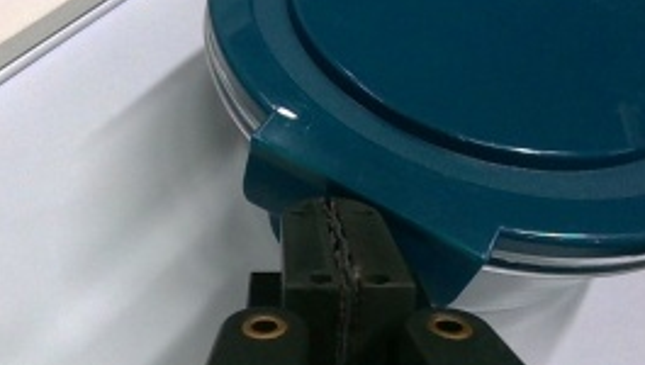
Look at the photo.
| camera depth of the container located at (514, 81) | 12.4 cm |
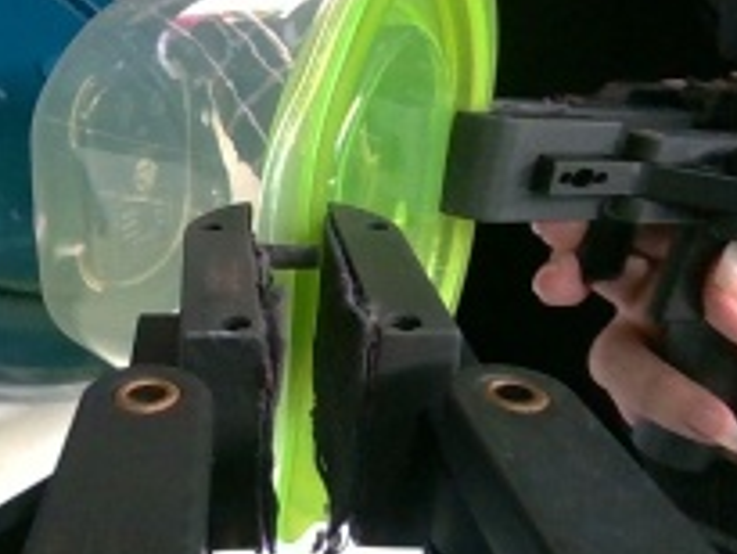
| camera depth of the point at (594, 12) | 110.2 cm |
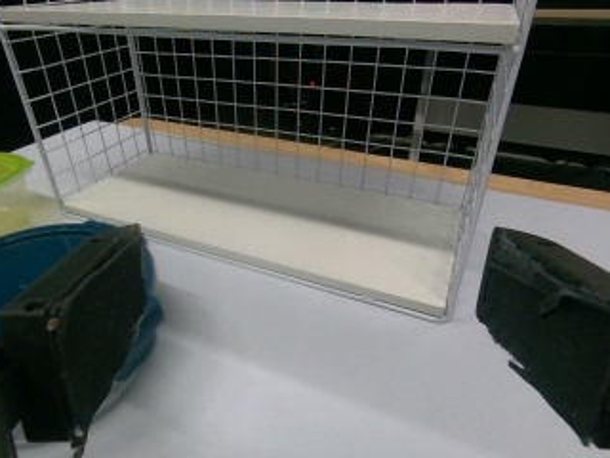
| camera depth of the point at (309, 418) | 24.3 cm |
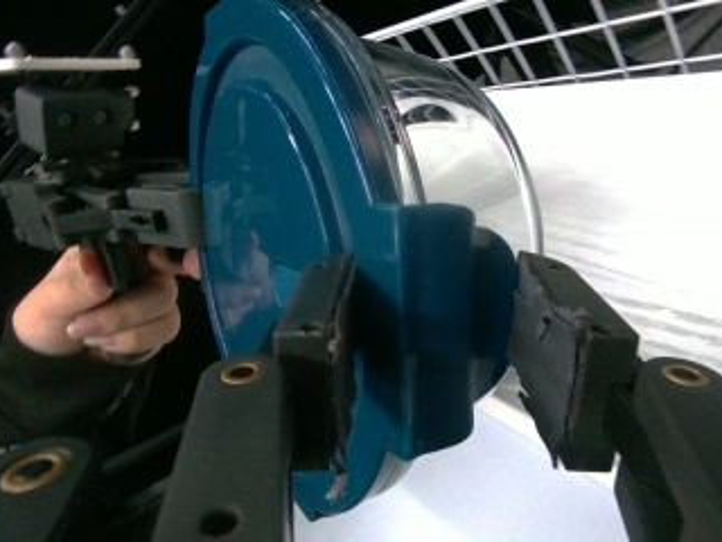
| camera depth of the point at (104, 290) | 25.5 cm |
